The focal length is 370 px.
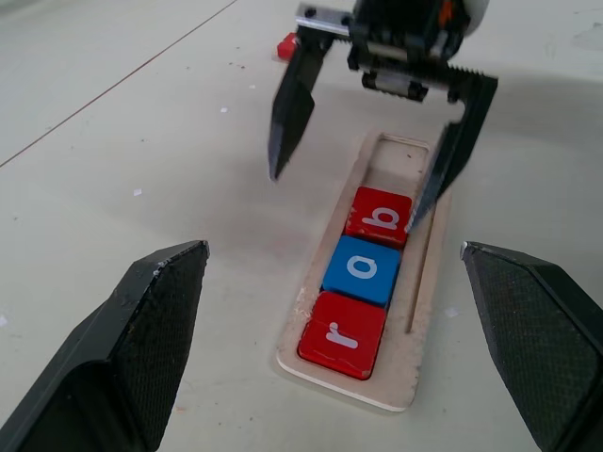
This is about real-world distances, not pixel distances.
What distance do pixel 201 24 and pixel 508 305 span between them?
1.267ft

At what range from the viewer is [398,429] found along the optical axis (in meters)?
0.147

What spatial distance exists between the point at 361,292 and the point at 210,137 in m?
0.156

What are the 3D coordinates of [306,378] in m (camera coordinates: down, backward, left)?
(0.064, -0.159, -0.003)

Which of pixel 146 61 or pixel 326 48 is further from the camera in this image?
pixel 146 61

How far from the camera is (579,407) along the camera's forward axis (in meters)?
0.061

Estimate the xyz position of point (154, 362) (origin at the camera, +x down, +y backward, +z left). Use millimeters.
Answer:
(26, -71, 28)

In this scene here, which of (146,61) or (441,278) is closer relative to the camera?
(441,278)

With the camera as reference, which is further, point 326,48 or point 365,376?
point 326,48

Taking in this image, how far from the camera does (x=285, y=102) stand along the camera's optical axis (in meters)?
0.192

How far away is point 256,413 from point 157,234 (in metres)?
0.113

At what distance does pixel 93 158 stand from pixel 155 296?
217 mm

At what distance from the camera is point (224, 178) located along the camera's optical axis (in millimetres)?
237

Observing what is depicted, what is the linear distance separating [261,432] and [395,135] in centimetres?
19.6

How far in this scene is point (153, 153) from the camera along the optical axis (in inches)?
9.89

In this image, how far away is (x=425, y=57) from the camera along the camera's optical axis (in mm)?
169

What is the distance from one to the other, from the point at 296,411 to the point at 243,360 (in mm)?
32

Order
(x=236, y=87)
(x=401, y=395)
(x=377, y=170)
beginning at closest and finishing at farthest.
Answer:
1. (x=401, y=395)
2. (x=377, y=170)
3. (x=236, y=87)

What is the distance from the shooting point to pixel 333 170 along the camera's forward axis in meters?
0.240

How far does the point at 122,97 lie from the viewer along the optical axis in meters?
0.290

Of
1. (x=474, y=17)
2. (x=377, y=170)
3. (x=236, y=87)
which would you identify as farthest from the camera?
(x=236, y=87)

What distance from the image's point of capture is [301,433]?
14.8cm

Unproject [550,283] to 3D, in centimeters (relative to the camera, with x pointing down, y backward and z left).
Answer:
(1.1, -7.1, -4.8)
